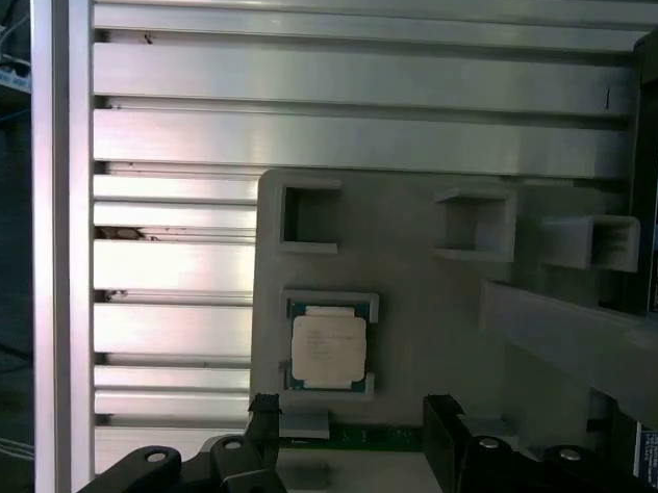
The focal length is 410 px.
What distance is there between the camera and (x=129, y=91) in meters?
0.250

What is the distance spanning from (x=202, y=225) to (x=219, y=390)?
106 mm

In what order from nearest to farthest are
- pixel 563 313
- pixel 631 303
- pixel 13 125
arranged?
1. pixel 563 313
2. pixel 631 303
3. pixel 13 125

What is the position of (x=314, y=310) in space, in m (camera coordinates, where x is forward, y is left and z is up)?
(0.239, 0.008, -0.037)

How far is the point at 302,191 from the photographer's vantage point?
0.233m

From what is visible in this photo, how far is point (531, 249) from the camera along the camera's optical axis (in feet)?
0.842

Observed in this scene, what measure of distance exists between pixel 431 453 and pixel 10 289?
50.40 inches

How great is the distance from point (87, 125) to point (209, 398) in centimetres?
18.6

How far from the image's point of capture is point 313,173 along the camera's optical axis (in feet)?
0.832

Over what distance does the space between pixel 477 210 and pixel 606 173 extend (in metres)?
0.091

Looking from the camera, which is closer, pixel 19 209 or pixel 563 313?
pixel 563 313

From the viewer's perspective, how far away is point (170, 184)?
25.4cm

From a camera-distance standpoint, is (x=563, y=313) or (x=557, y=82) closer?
(x=563, y=313)

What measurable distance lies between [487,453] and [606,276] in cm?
21.2

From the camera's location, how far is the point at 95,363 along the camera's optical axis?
0.258 m

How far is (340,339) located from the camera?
0.240 m

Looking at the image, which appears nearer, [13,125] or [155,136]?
[155,136]

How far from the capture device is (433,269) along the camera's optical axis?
255 millimetres

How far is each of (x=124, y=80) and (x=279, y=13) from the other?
0.339ft

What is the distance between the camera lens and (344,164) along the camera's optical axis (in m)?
0.256

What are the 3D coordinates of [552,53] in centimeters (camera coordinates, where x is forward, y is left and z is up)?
(25.8, -14.1, 12.2)

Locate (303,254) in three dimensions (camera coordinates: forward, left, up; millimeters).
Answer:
(251, 16, -5)

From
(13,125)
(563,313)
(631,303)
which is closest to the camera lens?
(563,313)
